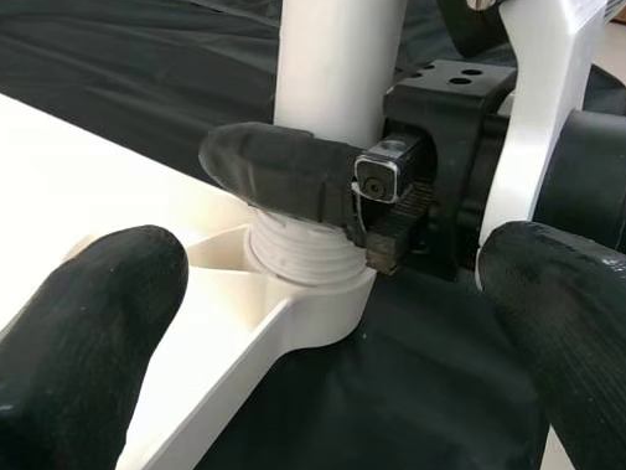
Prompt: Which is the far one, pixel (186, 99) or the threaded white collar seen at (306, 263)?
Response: Looks like pixel (186, 99).

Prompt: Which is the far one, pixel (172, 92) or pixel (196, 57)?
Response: Looks like pixel (196, 57).

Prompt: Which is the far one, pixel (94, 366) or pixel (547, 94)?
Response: Looks like pixel (547, 94).

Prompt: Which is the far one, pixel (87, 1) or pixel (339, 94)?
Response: Looks like pixel (87, 1).

